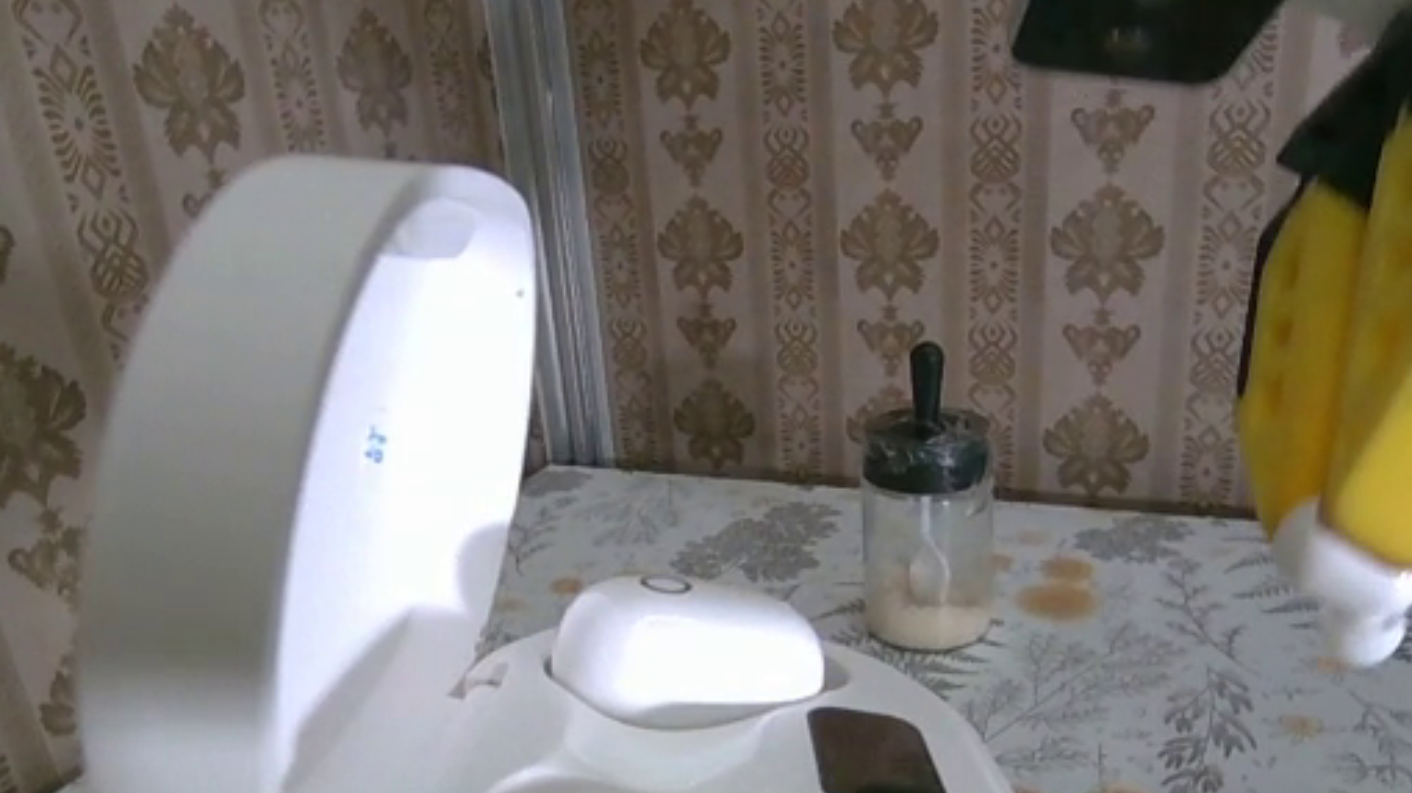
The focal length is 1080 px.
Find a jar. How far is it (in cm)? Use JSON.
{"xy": [925, 539], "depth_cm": 52.1}
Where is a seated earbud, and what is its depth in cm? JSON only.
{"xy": [683, 650], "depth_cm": 7.8}
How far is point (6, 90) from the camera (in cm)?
46.0
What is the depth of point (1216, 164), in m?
0.640
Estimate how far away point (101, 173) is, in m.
0.503
